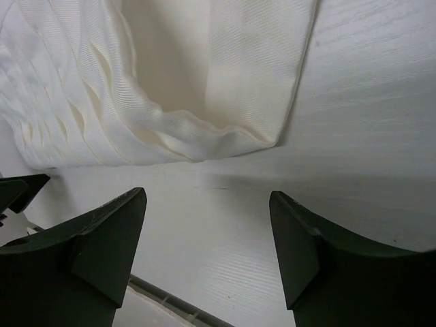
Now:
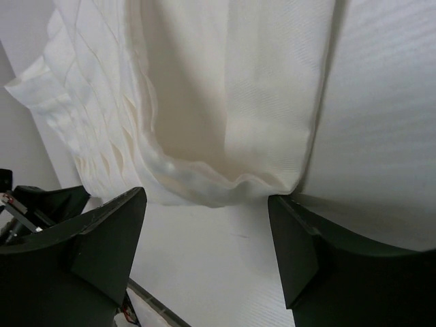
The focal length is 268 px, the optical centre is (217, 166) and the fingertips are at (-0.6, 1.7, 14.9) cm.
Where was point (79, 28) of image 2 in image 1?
out of view
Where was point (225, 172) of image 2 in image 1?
[213, 121]
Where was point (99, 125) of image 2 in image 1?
[52, 81]
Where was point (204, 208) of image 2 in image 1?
[182, 164]
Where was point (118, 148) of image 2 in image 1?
[78, 108]
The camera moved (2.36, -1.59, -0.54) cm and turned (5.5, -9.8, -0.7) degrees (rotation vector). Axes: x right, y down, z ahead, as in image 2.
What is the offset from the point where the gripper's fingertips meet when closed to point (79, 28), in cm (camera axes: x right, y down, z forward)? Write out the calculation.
Match in image 1: out of view, so can't triangulate
Depth ≈ 22.8 cm
Right of the camera ≈ -11.9 cm
Down from the camera ≈ -11.9 cm
Offset = (right, down, depth) - fingertips = (-11.9, -11.9, 22.8) - (-0.6, 1.7, 14.9) = (-11.3, -13.6, 7.9) cm
Between the fingers? no
